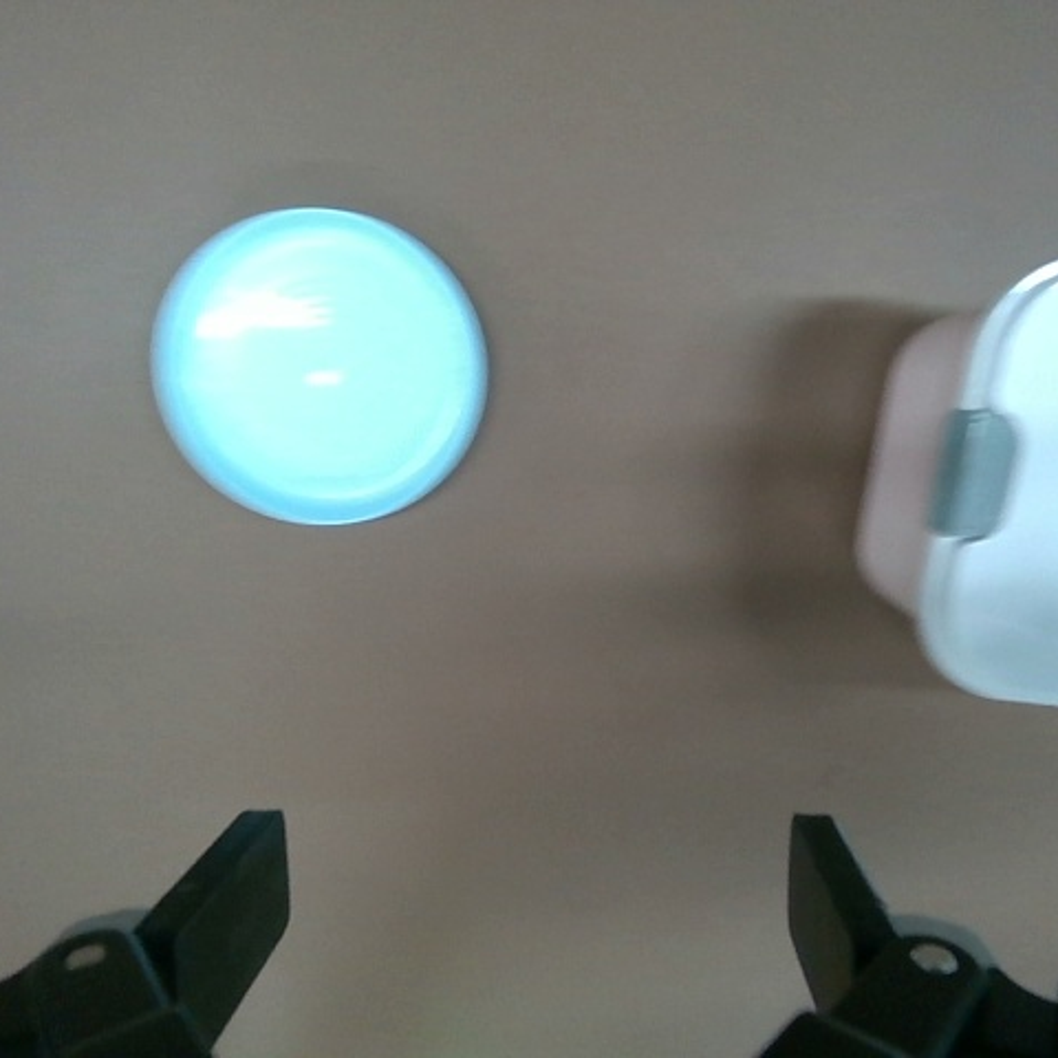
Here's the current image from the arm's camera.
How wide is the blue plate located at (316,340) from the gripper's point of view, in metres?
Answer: About 0.192 metres across.
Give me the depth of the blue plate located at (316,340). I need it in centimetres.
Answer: That's 51.2 centimetres.
